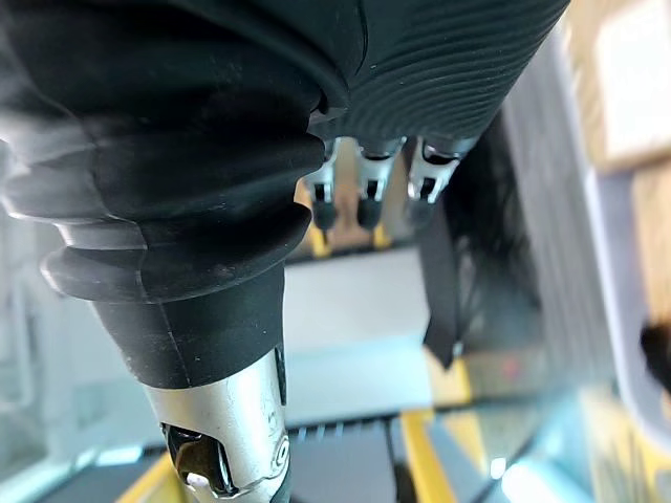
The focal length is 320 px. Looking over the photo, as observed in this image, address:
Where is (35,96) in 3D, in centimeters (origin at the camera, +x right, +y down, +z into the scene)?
(-3.6, -2.1, 3.9)

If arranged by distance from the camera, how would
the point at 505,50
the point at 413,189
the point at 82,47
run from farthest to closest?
the point at 413,189 > the point at 505,50 > the point at 82,47

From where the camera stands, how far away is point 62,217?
52 millimetres

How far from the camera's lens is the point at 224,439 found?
0.289 feet

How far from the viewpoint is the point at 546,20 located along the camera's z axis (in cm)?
6.1

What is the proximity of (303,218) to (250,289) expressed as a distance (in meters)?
0.021

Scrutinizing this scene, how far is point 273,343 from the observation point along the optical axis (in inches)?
3.39

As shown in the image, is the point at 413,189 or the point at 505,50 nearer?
the point at 505,50

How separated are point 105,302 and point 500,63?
0.308 ft

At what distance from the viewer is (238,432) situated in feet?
0.292

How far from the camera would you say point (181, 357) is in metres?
0.073

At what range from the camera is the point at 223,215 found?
61mm

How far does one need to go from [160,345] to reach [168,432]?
1.27 inches

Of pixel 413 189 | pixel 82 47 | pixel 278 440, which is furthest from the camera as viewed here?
pixel 413 189

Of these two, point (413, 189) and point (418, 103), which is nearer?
point (418, 103)

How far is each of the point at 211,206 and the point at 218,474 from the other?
0.258ft

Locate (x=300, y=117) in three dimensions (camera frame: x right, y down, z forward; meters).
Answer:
(-0.005, -0.028, 0.060)

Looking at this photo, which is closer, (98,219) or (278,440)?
(98,219)

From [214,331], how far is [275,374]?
0.027 meters

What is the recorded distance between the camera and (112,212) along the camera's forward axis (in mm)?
50

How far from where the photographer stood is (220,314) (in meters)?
0.071

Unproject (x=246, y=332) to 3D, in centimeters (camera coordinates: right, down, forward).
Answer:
(-2.0, 1.7, 7.8)
